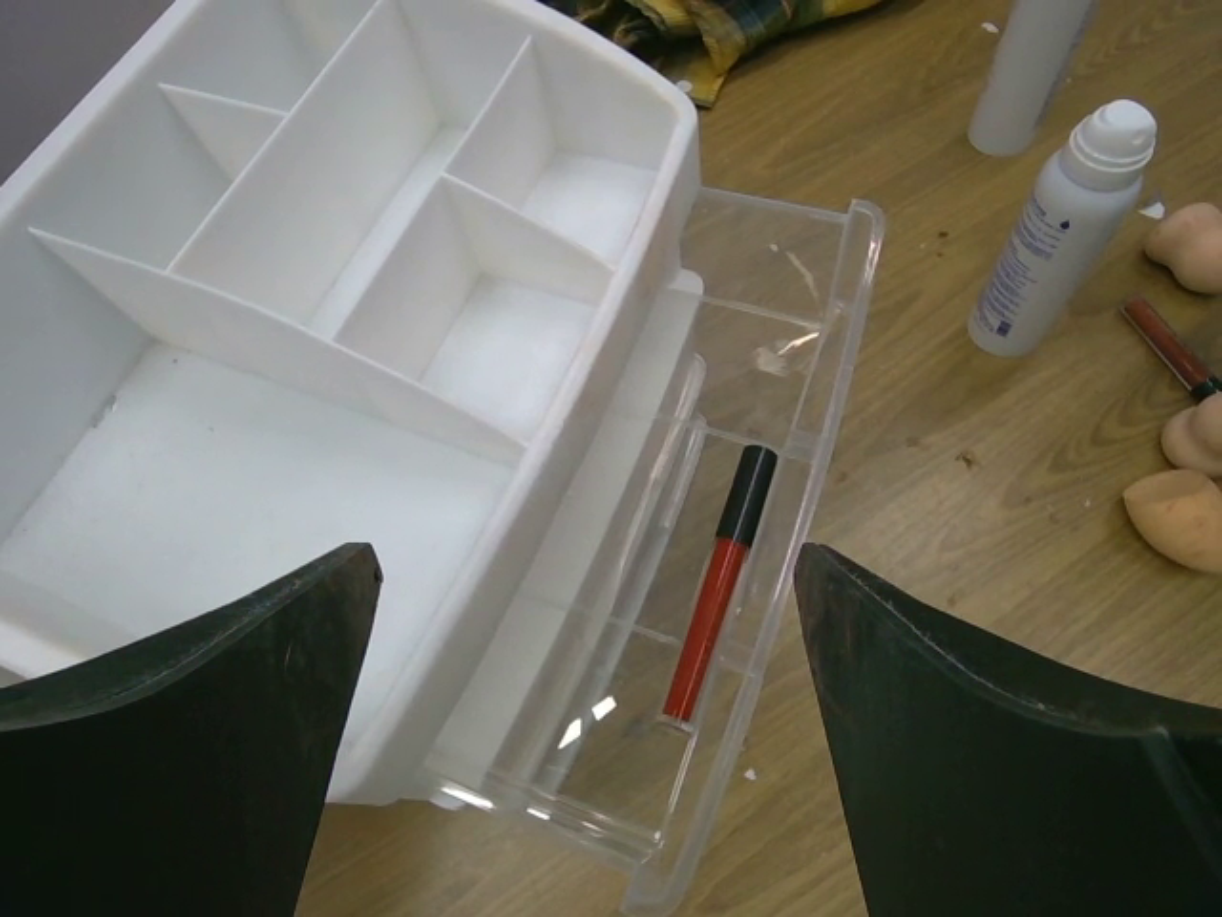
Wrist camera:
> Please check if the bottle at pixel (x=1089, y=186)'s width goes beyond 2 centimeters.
Yes
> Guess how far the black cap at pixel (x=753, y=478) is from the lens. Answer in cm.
About 26.6 centimeters
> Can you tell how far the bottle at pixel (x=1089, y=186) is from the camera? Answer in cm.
About 33.3 centimeters
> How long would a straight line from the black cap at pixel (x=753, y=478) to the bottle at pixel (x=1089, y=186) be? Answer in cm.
About 22.0 centimeters
